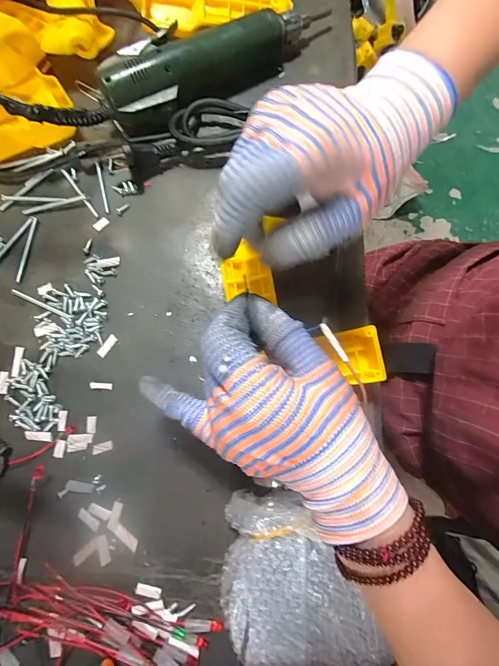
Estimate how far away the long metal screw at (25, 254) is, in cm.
29.8
